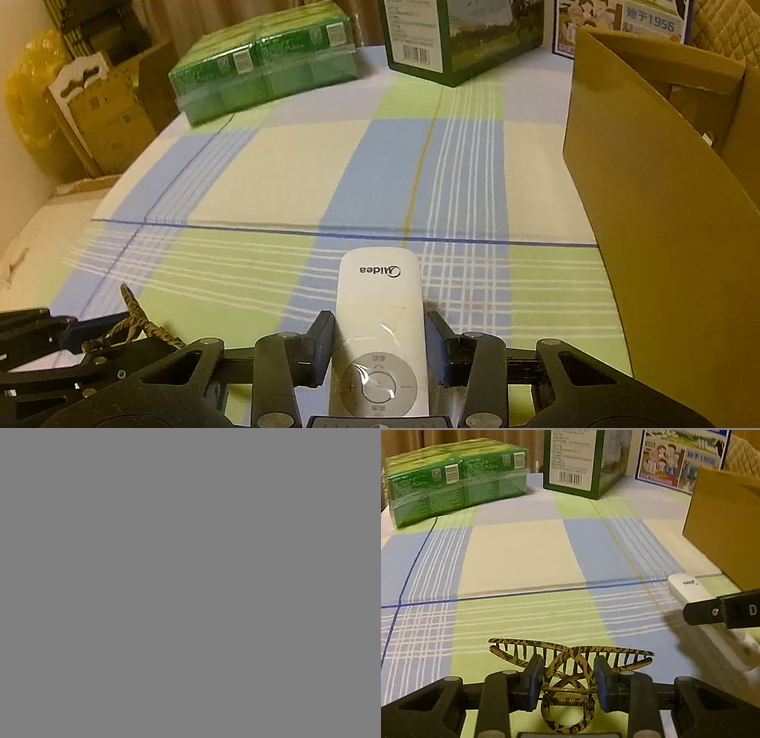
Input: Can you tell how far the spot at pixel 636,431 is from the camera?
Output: 68.7 cm.
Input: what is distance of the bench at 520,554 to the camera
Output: 34.3 cm.
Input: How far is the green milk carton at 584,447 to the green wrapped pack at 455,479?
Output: 24.2 cm.
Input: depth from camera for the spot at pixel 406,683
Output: 18.3 cm.
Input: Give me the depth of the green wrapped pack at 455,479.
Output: 40.1 cm.
